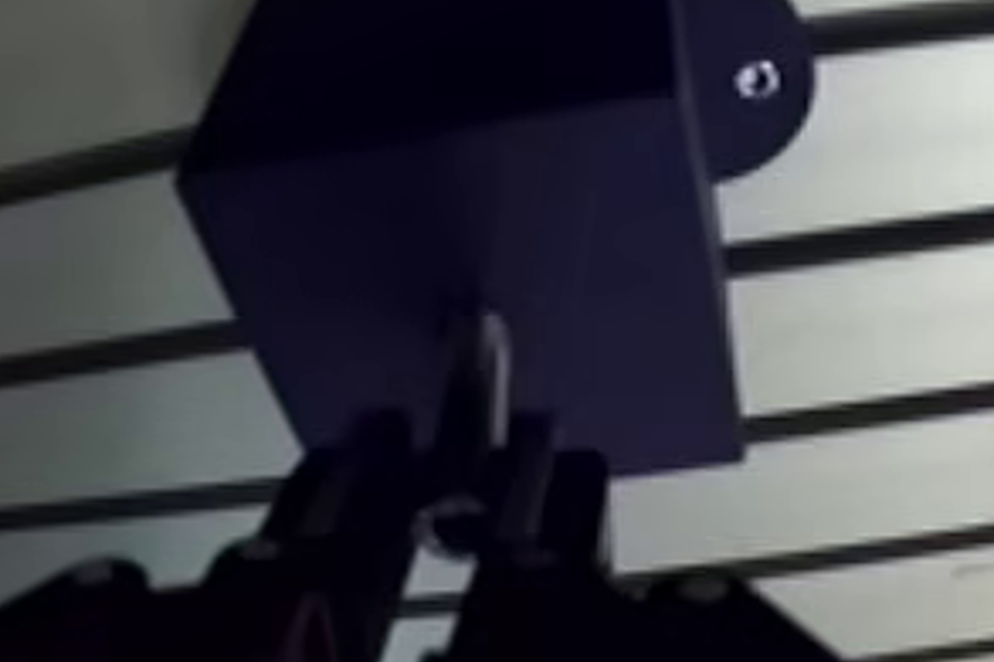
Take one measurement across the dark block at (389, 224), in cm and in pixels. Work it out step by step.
Physical size ≈ 7.4 cm
Edge pixels: (212, 254), (701, 172)
Size in the image = √((701 - 212)² + (254 - 172)²) = 496 px
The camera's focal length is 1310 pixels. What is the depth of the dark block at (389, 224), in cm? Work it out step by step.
Depth = focal length · physical size / size in the image = 1310 · 7.4 / 496 = 19.5 cm
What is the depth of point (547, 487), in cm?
15.8
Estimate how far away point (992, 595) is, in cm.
35.4
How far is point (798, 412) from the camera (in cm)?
31.7
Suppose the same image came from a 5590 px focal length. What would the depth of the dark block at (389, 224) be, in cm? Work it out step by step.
Depth = focal length · physical size / size in the image = 5590 · 7.4 / 496 = 83.4 cm
